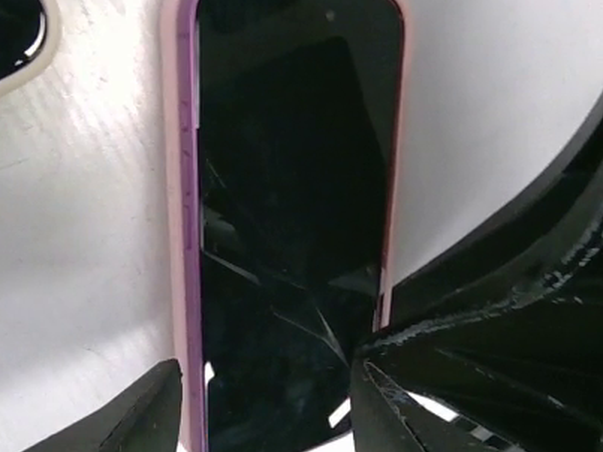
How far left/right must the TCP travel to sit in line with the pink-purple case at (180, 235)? 0.9 inches left.
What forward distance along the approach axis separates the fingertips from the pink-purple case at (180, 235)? 1.5 inches.
